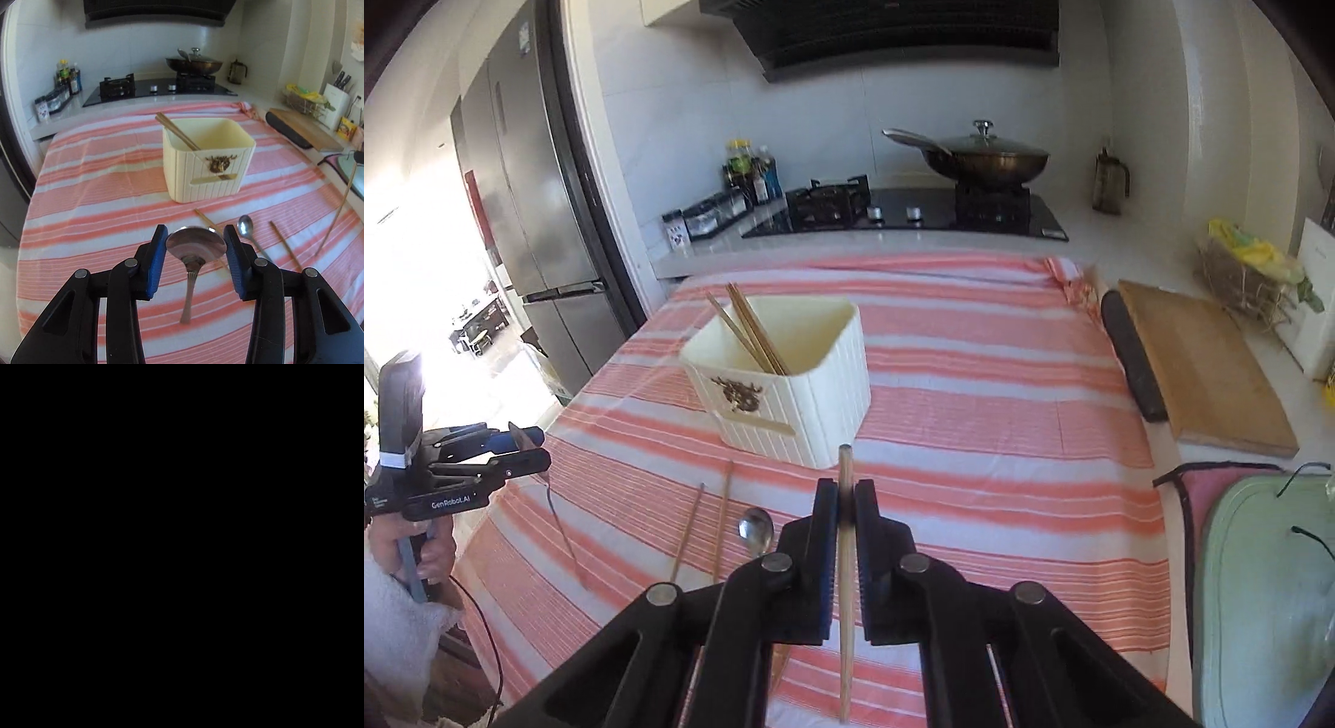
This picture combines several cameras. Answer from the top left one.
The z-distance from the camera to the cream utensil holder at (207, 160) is 280 millimetres.
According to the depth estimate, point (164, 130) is 315 millimetres from the camera.
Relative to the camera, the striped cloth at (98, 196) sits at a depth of 344 millimetres.
